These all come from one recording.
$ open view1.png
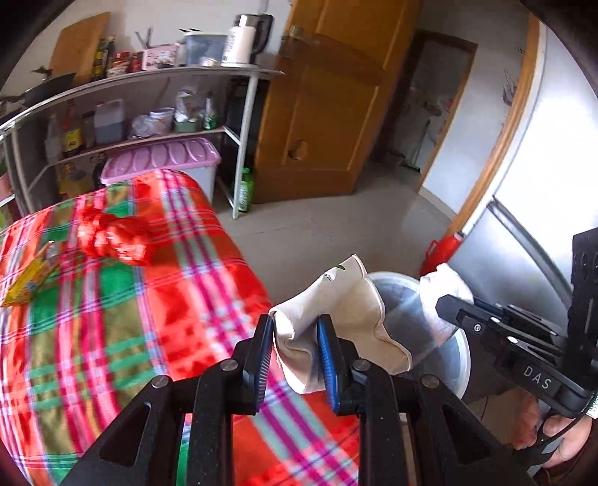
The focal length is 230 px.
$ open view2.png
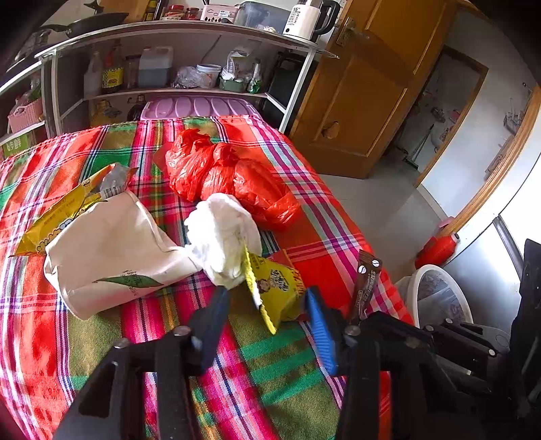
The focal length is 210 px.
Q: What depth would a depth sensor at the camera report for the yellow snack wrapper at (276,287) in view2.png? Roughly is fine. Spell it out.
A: eleven centimetres
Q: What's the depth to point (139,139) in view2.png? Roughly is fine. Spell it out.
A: twenty centimetres
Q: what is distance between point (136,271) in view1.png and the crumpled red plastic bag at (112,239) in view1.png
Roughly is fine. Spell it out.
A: four centimetres
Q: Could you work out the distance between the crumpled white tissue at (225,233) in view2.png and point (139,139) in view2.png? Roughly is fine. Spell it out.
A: nineteen centimetres
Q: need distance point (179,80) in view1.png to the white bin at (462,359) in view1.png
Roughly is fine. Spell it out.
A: one hundred forty-nine centimetres
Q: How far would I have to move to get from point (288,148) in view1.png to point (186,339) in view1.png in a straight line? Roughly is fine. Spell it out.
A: one hundred fourteen centimetres
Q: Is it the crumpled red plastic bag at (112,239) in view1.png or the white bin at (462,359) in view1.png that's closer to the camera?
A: the crumpled red plastic bag
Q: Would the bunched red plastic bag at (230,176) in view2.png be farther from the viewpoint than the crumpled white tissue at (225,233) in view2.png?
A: yep
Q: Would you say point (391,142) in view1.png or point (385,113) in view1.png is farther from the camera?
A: point (391,142) in view1.png
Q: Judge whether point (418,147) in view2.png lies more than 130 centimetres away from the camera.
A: yep
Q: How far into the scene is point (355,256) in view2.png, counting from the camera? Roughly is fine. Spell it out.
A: eighteen centimetres
